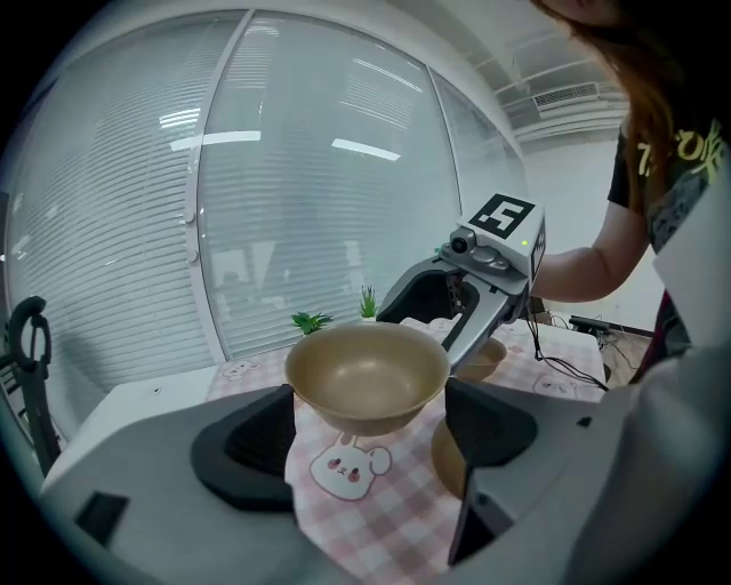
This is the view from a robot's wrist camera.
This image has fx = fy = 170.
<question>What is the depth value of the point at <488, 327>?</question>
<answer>Around 12cm.</answer>
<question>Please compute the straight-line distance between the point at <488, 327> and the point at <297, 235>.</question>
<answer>Best guess: 48cm.</answer>
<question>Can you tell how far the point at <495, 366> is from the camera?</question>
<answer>I'd say 23cm.</answer>
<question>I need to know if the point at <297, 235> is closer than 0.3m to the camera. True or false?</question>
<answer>false</answer>
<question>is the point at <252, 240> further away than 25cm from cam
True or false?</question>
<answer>true</answer>
